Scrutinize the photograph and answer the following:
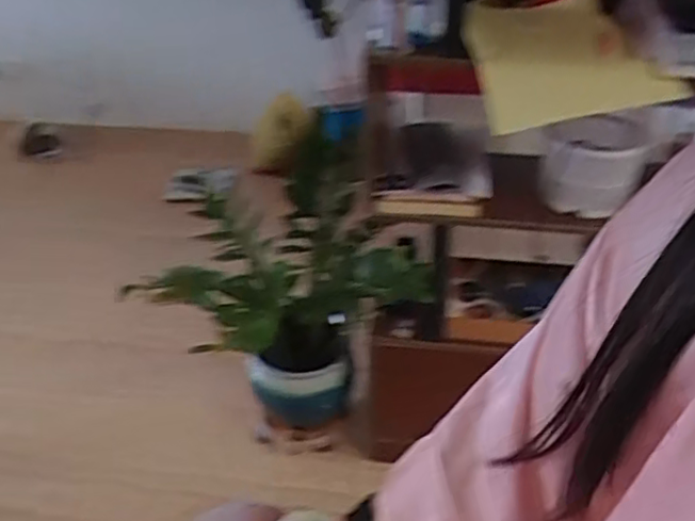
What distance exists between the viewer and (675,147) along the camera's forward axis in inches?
56.33

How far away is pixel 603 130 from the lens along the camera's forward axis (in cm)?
131.3

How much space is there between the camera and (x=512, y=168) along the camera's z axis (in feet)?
4.536

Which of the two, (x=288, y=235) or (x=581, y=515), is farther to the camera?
(x=288, y=235)

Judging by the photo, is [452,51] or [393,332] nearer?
[452,51]

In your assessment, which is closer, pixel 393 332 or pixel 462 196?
pixel 462 196

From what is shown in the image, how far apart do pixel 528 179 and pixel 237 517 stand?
929mm

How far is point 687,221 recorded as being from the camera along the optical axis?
28.6 centimetres

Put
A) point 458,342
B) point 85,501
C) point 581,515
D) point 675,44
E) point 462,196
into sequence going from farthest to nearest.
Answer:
1. point 85,501
2. point 458,342
3. point 462,196
4. point 675,44
5. point 581,515

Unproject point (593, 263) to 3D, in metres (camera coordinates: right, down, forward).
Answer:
(0.125, 0.002, 0.358)

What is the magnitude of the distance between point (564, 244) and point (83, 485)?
4.355 ft

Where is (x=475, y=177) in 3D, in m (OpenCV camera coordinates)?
(0.245, -0.159, 1.344)

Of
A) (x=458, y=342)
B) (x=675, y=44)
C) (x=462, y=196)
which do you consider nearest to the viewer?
(x=675, y=44)

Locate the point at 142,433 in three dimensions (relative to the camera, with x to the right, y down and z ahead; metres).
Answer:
(-0.568, 0.478, 1.944)

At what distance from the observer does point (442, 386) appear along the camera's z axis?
1.730 metres

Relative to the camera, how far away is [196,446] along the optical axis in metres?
1.861

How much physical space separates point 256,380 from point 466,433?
1269mm

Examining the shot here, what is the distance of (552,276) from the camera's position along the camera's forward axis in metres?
1.691

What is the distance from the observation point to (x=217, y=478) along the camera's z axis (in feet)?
5.984

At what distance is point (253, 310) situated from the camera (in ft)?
4.581

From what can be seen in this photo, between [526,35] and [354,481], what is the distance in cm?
112.7

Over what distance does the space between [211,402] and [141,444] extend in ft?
0.708

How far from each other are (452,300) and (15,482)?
1304mm
